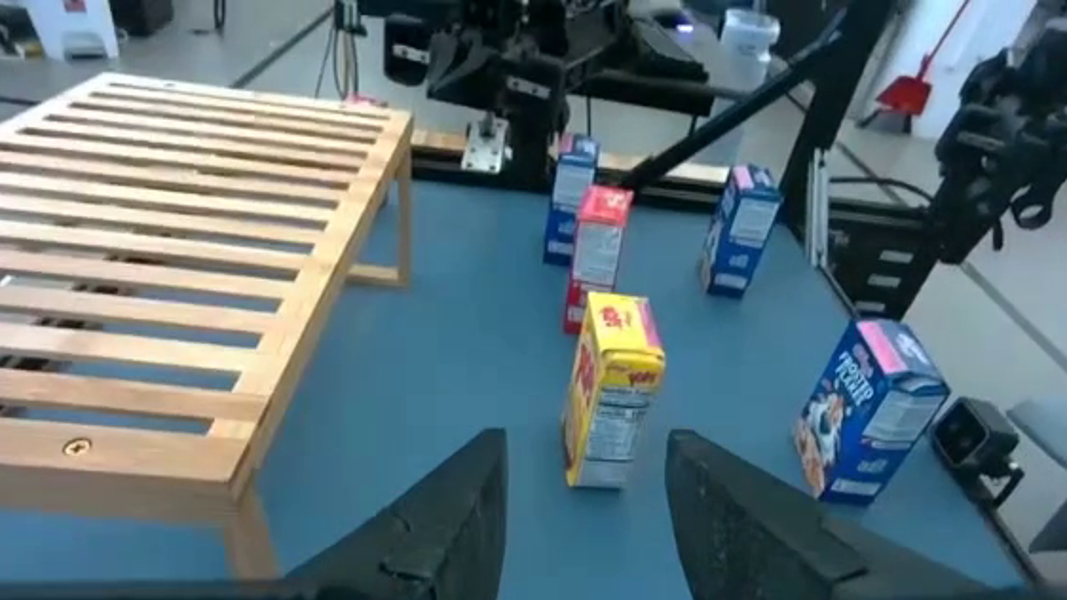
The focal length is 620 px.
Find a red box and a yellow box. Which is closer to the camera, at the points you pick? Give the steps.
Red box: at (600, 221), depth ≈ 50.5 cm
Yellow box: at (617, 359), depth ≈ 36.4 cm
Compare the depths: 36.4 < 50.5
Closer to the camera: yellow box
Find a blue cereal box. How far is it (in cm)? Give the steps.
Location: (879, 395)
Edges: (819, 383), (913, 446)
Size in the image = √((913 − 819)² + (446 − 383)²) = 113 px
True size ≈ 7.6 cm
Distance = focal length × true size ÷ size in the image = 620 × 7.6 ÷ 113 = 41.7 cm
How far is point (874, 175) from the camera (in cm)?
330.6
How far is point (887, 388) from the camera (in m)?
0.384
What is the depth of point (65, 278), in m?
0.287
